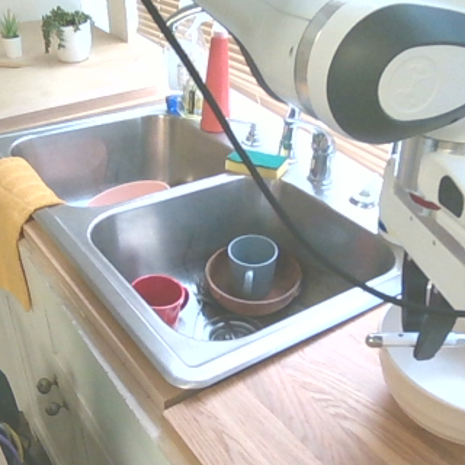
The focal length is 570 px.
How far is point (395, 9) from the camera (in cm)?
33.2
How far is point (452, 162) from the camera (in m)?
0.406
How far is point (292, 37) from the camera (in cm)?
39.2
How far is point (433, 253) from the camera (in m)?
0.468
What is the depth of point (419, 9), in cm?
33.4
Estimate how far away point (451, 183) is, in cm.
39.9
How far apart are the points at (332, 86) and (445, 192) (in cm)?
12.3
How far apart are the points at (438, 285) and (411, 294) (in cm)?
6.4
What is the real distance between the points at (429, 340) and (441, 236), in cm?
10.6
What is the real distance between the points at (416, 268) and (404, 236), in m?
0.033
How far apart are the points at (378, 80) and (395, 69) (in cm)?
1.2
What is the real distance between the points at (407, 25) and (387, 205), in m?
0.244
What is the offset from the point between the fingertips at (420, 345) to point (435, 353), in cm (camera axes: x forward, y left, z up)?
-3.0, -0.2, -0.5
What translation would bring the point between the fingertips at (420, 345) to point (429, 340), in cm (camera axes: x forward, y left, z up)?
-4.4, 0.9, 0.9
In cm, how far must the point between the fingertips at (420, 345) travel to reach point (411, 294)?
5.2
